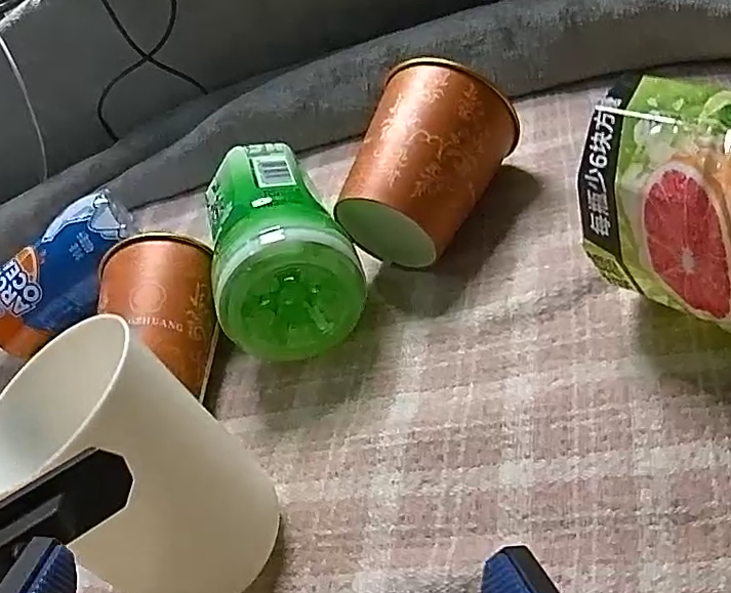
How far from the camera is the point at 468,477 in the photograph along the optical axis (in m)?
0.209

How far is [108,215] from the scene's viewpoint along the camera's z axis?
383mm

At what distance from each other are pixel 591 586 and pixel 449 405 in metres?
0.092

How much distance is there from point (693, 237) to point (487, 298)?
0.111 metres

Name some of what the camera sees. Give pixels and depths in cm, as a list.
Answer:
- cream paper cup (137, 497): 16.6 cm

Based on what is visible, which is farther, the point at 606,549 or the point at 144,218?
the point at 144,218

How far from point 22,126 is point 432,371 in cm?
45.7

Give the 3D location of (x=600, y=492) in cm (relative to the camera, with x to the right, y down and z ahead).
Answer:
(7.6, 5.9, 18.4)

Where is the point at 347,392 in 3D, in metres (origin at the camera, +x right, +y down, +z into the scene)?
(-0.008, 0.040, 0.262)

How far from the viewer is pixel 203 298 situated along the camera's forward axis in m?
0.291

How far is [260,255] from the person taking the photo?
24.8 cm

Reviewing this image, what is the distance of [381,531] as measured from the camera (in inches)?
8.16

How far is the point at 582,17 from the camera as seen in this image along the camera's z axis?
1.045 ft

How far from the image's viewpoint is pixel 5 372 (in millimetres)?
410

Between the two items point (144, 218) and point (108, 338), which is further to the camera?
point (144, 218)

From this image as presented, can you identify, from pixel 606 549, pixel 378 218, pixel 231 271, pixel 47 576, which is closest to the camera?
pixel 47 576

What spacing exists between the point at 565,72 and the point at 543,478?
24.9cm

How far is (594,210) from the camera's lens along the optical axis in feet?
0.640
